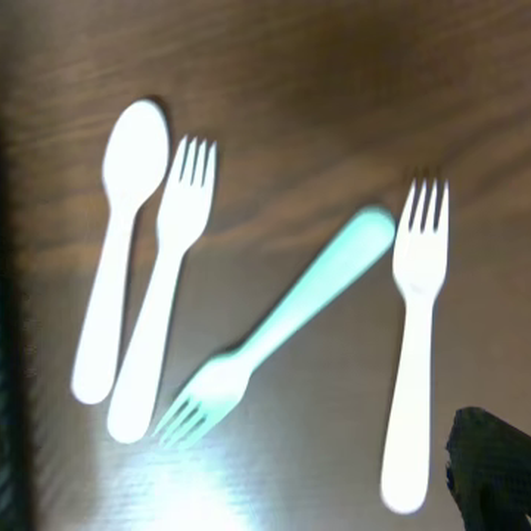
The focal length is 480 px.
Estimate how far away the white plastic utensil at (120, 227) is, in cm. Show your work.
Physical size ≈ 16.8 cm
Endpoints: (82, 401), (149, 100)
Size in the image = √((149 − 82)² + (401 − 100)²) = 308 px
Depth = focal length × physical size ÷ size in the image = 480 × 16.8 ÷ 308 = 26.2 cm
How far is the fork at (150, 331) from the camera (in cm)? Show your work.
Physical size ≈ 17.0 cm
Endpoints: (120, 441), (204, 140)
Size in the image = √((204 − 120)² + (441 − 140)²) = 313 px
Depth = focal length × physical size ÷ size in the image = 480 × 17.0 ÷ 313 = 26.1 cm
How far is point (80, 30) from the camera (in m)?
0.266
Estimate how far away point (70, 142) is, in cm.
26.6
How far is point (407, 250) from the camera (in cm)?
24.0
